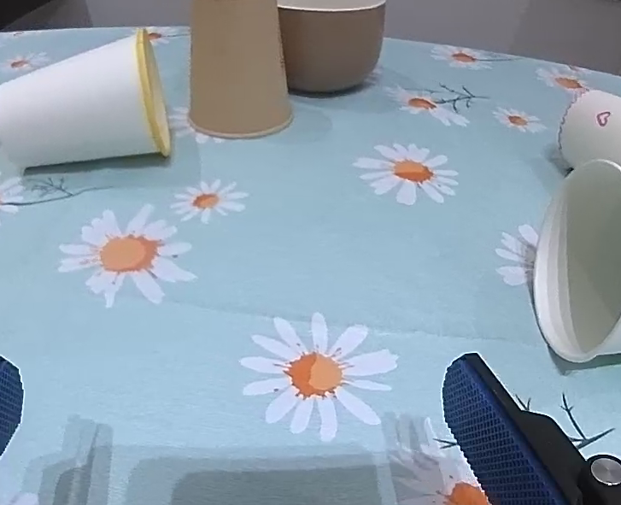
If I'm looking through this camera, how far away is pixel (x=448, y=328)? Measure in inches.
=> It's 8.1 in away.
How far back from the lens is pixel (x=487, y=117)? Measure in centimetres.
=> Looks like 35.8 cm.
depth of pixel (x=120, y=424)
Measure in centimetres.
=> About 16.3 cm from the camera.
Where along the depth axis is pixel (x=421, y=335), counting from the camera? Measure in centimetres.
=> I'd estimate 20.3 cm.
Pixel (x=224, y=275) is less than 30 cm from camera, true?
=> Yep
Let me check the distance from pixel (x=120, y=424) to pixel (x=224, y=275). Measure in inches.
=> Straight line: 3.2 in.
